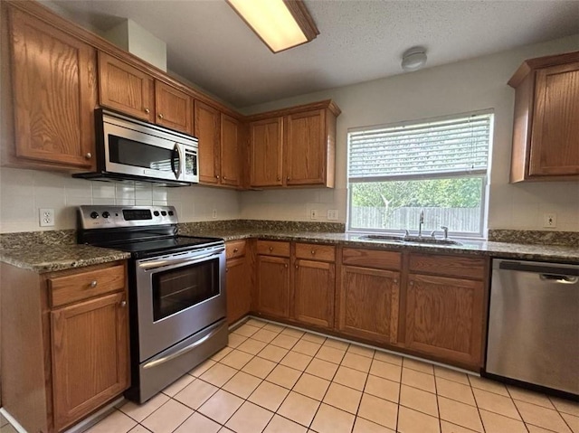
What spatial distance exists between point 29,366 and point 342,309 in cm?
202

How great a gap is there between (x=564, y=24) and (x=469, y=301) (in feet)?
6.86

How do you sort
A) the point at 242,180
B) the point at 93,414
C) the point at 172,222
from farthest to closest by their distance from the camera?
the point at 242,180
the point at 172,222
the point at 93,414

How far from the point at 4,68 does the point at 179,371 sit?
1.97 m

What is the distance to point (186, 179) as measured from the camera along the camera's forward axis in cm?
212

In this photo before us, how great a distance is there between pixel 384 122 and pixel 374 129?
115mm

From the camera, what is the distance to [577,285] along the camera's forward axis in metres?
1.50

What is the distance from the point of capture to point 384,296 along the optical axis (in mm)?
2057

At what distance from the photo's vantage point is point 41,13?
4.37 ft

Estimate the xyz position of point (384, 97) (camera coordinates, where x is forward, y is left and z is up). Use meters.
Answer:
(2.57, -0.98, 1.22)

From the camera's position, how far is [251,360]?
77.0 inches

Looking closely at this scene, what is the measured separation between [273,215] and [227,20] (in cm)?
197

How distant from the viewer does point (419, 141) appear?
2.47m

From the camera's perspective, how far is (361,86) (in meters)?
2.66

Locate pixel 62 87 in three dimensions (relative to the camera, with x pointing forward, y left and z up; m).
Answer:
(1.44, 1.30, 0.74)

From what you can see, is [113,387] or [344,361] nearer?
[113,387]

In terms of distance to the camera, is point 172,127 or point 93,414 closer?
point 93,414

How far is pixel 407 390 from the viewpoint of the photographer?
1.65 metres

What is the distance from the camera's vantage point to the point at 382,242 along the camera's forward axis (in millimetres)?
2025

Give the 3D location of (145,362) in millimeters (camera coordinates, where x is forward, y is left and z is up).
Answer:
(1513, 872, -886)

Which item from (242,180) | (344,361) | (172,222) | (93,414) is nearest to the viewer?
(93,414)

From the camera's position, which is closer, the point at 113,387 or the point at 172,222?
the point at 113,387

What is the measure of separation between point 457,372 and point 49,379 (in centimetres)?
248
